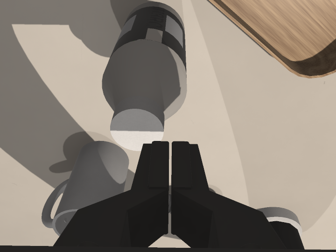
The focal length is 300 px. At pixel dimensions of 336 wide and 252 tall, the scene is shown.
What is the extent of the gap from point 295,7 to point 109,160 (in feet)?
0.808

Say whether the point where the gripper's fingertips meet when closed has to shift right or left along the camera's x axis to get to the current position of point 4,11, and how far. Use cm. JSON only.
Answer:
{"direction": "left", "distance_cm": 15.3}

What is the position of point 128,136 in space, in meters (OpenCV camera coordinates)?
(-0.023, 0.006, 0.172)

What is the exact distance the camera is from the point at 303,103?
33.2cm

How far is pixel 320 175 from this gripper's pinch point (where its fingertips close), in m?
0.346

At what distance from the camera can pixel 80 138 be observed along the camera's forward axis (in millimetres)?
372

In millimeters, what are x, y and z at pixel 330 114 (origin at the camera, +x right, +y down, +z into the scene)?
(182, -13, 340)

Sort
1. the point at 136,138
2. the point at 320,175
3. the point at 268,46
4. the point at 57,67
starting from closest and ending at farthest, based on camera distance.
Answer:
the point at 136,138 < the point at 268,46 < the point at 57,67 < the point at 320,175

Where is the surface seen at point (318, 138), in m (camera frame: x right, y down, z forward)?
(0.178, 0.014, 0.360)

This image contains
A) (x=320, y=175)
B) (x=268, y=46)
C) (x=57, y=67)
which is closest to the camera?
(x=268, y=46)

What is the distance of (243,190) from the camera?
1.378 feet

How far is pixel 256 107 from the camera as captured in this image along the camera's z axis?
1.105 ft

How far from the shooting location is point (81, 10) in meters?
0.279

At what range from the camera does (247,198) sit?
16.97 inches

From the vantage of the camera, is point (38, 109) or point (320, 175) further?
point (320, 175)

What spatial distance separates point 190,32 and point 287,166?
218 mm

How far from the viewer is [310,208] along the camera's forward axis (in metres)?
0.440

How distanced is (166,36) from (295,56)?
0.150 meters

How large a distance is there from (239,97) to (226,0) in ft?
0.341

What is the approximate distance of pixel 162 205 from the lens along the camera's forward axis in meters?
0.096

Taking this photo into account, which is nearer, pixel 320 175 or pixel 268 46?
pixel 268 46

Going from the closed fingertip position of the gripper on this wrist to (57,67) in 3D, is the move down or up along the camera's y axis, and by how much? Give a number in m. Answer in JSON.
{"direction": "up", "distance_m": 0.076}

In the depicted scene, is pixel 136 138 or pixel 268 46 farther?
pixel 268 46

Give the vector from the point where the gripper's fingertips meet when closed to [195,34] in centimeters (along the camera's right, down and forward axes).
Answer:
(2.5, -10.2, 17.0)

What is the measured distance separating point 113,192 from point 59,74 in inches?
5.43

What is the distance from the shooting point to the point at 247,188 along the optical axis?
0.418 meters

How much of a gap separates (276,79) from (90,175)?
222 millimetres
